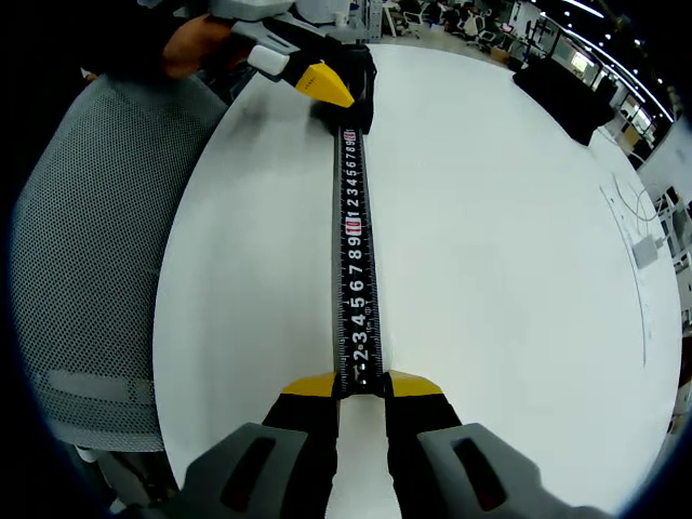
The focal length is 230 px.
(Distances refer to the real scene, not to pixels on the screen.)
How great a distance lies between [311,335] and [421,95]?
307mm

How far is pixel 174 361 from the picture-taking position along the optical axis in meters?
0.125

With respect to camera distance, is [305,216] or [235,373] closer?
[235,373]

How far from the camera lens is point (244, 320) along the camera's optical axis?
138mm

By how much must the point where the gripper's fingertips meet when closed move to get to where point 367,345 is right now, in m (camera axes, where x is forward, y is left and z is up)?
(-0.007, -0.002, 0.019)

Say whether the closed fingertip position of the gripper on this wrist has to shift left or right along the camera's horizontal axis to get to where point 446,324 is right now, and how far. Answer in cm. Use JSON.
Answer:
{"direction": "right", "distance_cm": 5.3}

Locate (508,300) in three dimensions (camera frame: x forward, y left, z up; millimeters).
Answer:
(138, -110, -25)

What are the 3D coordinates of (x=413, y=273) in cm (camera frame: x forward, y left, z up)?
(14.7, -3.8, -0.5)

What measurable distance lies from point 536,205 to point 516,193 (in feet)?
0.088

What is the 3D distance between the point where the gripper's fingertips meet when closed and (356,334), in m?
0.025

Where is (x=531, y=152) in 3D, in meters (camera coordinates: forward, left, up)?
(0.199, -0.220, 0.141)

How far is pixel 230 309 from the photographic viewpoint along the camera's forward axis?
0.141 m

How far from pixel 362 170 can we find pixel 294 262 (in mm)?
85

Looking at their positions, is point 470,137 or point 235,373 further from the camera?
point 470,137

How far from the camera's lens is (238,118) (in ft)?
0.753

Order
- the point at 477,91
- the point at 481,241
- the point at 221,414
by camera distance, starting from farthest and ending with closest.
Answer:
the point at 477,91, the point at 481,241, the point at 221,414

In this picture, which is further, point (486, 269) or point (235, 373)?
point (486, 269)

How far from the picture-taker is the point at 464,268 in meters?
0.147

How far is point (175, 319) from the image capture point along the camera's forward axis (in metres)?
0.137

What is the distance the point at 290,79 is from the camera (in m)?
0.133

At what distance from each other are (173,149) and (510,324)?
15.26 inches

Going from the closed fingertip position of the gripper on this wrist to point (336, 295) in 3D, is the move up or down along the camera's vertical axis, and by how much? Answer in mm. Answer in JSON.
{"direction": "up", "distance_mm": 43}

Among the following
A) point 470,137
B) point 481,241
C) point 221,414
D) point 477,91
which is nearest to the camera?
point 221,414

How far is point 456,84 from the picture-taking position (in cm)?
25.8

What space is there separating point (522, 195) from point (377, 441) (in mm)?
238

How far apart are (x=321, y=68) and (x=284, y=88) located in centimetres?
18.8

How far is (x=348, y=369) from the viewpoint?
11.2 centimetres
